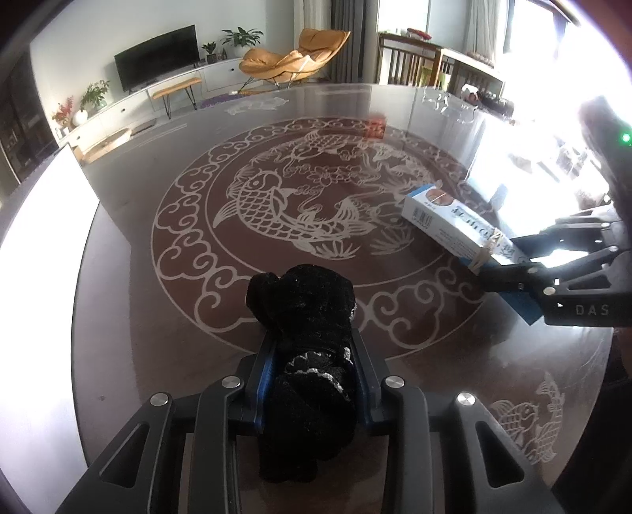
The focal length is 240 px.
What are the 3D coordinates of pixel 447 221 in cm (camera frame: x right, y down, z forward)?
(10.5, -4.0, 16.3)

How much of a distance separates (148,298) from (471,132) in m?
0.557

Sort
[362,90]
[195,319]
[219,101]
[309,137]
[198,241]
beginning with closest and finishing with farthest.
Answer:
[195,319] → [198,241] → [309,137] → [362,90] → [219,101]

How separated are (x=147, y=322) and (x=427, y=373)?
0.187m

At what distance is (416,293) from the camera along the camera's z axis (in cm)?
15.5

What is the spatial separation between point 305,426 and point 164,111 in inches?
108.01

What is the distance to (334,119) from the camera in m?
0.309

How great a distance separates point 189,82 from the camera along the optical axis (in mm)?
1521

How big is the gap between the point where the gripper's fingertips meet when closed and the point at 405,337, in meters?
0.060

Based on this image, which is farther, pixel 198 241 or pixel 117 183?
pixel 117 183

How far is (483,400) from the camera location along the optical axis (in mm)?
111

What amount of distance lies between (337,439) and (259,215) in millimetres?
170

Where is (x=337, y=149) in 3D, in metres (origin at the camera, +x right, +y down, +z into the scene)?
(0.032, -0.142, 0.253)

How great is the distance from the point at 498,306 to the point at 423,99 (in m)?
0.543

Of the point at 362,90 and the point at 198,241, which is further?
the point at 362,90

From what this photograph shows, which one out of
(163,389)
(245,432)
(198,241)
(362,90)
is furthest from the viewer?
(362,90)

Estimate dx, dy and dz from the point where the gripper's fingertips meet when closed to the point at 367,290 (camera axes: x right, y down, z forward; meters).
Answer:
(0.038, -0.024, 0.026)

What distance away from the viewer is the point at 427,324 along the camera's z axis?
142 millimetres

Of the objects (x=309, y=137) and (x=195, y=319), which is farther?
(x=309, y=137)

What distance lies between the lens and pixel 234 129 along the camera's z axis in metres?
0.293

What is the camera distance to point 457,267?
167mm

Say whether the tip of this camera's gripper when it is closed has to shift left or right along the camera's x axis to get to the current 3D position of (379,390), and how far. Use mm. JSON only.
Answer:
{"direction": "right", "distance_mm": 24}

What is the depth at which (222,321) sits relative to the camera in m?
0.144

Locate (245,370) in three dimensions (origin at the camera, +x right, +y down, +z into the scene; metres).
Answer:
(-0.026, 0.038, 0.089)

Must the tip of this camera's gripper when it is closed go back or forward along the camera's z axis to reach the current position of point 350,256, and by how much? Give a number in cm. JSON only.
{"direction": "forward", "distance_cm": 4.0}

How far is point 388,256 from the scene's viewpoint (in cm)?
17.1

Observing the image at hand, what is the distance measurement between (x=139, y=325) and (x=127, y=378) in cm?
4.0
